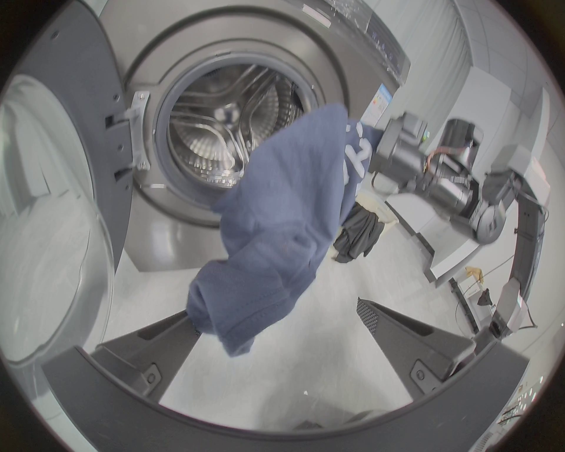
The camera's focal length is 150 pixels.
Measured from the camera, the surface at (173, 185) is 25.1 cm away.
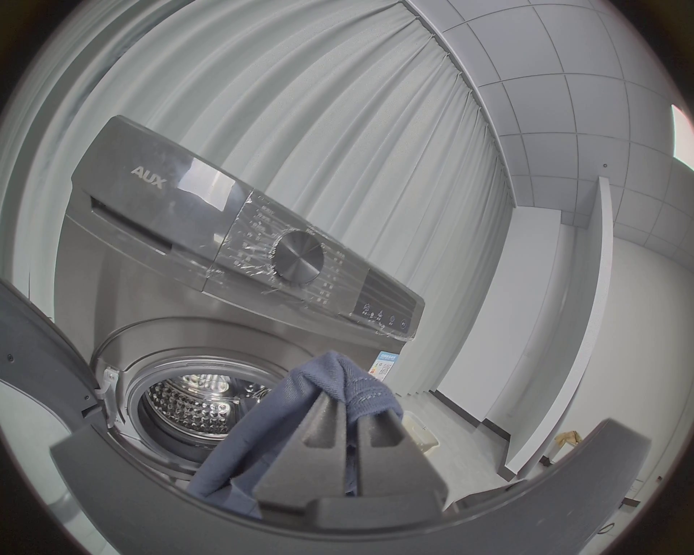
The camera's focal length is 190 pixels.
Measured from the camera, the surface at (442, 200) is 114.6 cm away.
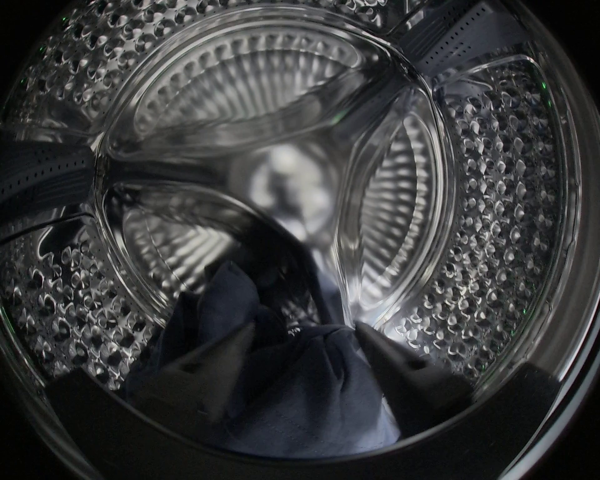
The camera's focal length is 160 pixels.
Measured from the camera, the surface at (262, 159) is 13.8 cm away.
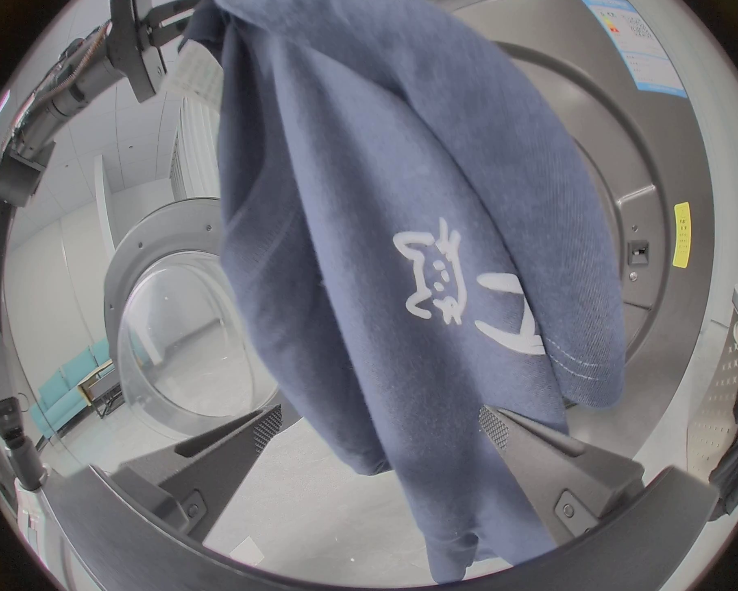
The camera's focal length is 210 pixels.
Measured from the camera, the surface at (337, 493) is 39.4 cm away.
